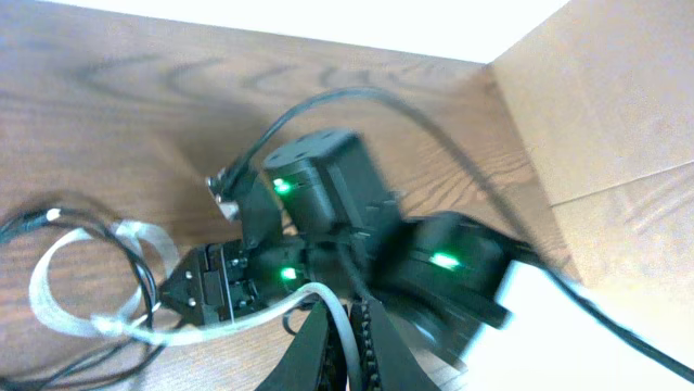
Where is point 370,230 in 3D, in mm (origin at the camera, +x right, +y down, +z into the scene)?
(13, 21, 218)

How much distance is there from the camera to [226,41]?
514 mm

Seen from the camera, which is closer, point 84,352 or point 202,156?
point 84,352

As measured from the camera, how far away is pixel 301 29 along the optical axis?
58.9 cm

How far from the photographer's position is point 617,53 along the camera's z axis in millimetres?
709

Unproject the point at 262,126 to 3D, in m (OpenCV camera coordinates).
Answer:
(-0.123, -0.099, 0.502)

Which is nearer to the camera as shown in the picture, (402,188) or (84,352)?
(84,352)

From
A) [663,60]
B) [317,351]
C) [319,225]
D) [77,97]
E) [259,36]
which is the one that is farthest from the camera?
[663,60]

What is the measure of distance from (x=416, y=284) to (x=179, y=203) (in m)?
0.32

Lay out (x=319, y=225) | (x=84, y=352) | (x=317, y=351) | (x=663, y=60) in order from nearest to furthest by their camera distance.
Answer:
(x=317, y=351), (x=319, y=225), (x=84, y=352), (x=663, y=60)

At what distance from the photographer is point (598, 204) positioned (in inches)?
30.84

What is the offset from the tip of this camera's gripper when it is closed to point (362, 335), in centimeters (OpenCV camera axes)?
(0.4, -0.2, -1.4)

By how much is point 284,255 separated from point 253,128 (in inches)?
11.07

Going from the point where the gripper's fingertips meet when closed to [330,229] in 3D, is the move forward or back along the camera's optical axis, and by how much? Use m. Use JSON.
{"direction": "forward", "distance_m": 0.125}

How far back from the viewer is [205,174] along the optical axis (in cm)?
43.4

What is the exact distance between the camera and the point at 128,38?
1.434 ft

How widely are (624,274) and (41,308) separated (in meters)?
0.99

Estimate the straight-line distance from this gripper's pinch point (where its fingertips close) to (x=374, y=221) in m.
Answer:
0.13

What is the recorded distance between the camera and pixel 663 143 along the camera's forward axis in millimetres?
677

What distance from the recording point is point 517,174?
0.83 meters

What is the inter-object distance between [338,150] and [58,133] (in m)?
0.34

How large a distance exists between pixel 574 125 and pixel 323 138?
0.78 metres

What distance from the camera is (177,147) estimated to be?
427 mm

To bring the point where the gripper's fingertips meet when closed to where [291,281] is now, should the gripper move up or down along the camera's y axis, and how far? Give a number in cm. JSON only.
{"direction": "down", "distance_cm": 2.9}

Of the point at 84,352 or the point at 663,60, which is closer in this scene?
the point at 84,352

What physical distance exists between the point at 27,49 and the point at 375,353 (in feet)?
1.65

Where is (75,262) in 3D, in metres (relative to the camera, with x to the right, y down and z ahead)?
(-0.266, 0.064, 0.337)
